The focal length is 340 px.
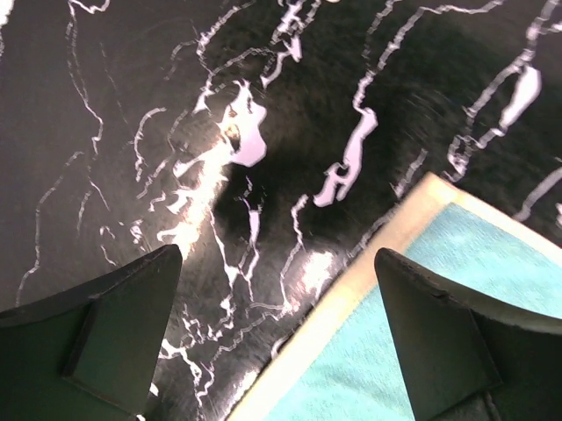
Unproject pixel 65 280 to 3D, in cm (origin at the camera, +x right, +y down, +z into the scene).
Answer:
(-12.6, 3.9, 19.7)

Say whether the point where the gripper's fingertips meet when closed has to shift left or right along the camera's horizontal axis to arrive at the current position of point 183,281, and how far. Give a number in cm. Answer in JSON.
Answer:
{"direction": "left", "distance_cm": 5.4}

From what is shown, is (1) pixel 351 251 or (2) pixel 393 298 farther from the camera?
(1) pixel 351 251

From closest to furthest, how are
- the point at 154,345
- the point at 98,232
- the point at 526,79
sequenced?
the point at 154,345
the point at 526,79
the point at 98,232

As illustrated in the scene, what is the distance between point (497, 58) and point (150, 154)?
16.9cm

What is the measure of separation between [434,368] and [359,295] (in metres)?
0.09

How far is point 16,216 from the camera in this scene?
0.619ft

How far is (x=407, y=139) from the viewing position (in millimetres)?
163

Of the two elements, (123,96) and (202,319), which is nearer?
(123,96)

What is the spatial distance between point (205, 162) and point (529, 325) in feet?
0.48

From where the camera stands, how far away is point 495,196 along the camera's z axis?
0.550 ft

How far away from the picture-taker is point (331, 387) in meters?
0.20

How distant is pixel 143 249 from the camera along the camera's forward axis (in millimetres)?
189

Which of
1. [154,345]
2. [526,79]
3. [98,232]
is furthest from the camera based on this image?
[98,232]

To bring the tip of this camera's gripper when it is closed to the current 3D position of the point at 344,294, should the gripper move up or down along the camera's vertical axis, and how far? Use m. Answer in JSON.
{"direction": "down", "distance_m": 0.025}

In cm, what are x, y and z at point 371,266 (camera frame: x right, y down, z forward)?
(4.7, 2.8, 18.1)

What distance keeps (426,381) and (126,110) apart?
171 millimetres

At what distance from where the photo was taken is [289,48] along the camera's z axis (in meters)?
0.16

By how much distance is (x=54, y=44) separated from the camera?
0.533 ft

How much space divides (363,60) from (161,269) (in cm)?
12.6

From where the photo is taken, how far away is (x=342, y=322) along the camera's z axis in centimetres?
19.2

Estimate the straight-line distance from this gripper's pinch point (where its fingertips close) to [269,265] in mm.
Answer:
38

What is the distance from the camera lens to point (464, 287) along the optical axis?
0.330 feet

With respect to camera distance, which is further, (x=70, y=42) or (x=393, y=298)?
(x=70, y=42)

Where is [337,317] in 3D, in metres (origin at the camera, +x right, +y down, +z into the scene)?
(0.031, 0.058, 0.192)

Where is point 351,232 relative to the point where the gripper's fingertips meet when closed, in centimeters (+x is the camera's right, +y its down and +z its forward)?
(3.8, -0.9, 2.8)

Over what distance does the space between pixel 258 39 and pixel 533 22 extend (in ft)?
0.39
